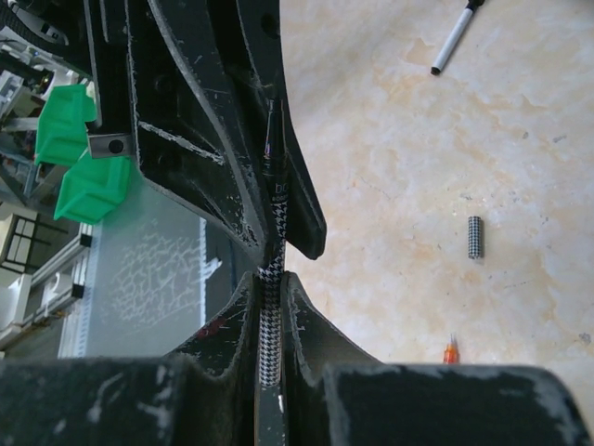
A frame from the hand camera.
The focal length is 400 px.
How far left or right of the fingertips is the black-ended white pen near (456, 37) in meters? Number only. Use signs: + is right.
Answer:
+0.181
Does the TCP fall short of the black-ended white pen near (456, 37) after 0.2 m along its heading? (yes/no)
Answer:
Yes
